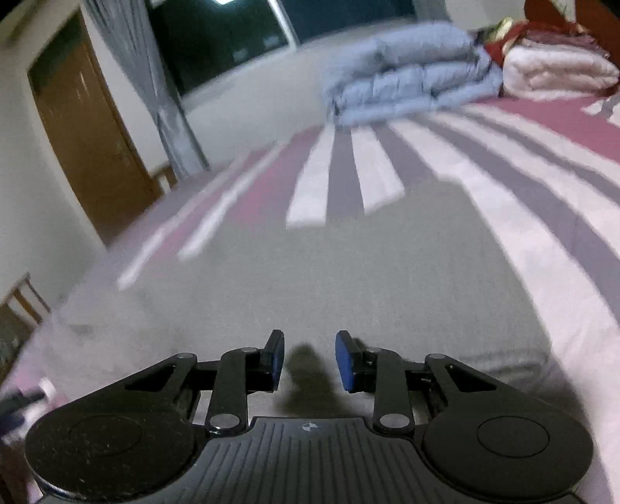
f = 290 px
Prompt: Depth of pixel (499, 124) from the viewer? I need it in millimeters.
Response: Looks like 393 millimeters.

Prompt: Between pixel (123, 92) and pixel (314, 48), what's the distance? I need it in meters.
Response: They're about 1.278 meters apart.

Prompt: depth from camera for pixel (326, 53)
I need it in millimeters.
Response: It's 1298 millimeters away.

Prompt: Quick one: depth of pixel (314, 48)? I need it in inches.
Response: Estimated at 50.7 inches.

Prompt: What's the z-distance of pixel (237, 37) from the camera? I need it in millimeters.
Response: Pixel (237, 37) sits about 1278 millimeters away.

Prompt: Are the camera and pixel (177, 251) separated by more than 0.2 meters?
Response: Yes.

